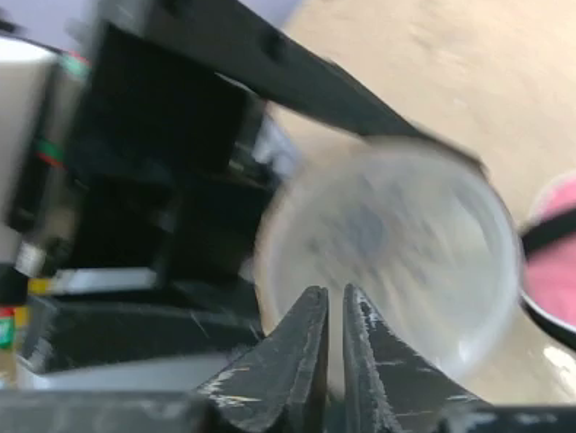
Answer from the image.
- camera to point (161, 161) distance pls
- 0.181 m
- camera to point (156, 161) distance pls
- 0.180 m
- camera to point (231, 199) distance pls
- 0.204 m
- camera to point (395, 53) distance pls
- 0.533 m
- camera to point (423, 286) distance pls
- 0.158 m
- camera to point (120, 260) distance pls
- 0.192 m
